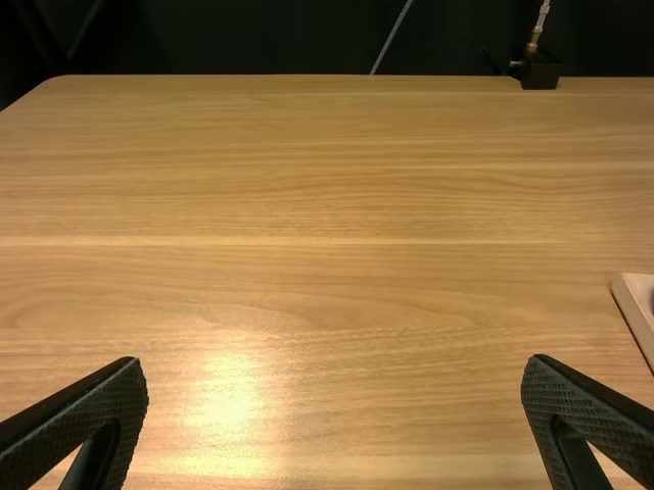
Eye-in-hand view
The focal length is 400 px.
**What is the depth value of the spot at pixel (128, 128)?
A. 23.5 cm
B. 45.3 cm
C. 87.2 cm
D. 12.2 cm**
B. 45.3 cm

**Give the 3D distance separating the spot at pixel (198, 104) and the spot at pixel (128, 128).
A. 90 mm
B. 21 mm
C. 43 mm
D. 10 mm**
A. 90 mm

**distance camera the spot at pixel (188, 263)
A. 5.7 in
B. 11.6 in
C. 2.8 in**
B. 11.6 in

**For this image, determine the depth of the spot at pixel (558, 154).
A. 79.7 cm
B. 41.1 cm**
B. 41.1 cm

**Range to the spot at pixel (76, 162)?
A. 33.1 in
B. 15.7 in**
B. 15.7 in

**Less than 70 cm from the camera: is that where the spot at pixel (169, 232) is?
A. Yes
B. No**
A. Yes

